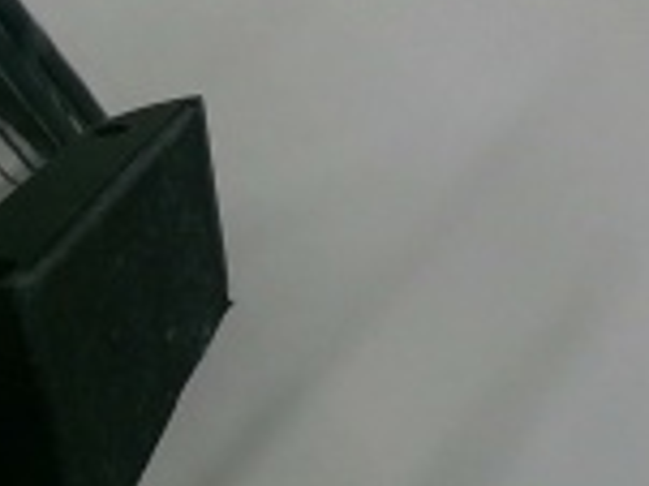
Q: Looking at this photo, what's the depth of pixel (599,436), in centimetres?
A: Approximately 18.1 cm
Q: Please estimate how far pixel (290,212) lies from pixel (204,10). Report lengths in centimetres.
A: Approximately 5.6 cm
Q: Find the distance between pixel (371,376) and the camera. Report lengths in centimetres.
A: Approximately 19.2 cm
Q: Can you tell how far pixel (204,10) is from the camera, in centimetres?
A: Approximately 22.5 cm
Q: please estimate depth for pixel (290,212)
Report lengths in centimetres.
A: Approximately 20.6 cm
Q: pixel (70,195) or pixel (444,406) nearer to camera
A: Pixel (70,195)
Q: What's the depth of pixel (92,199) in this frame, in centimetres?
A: Approximately 8.7 cm
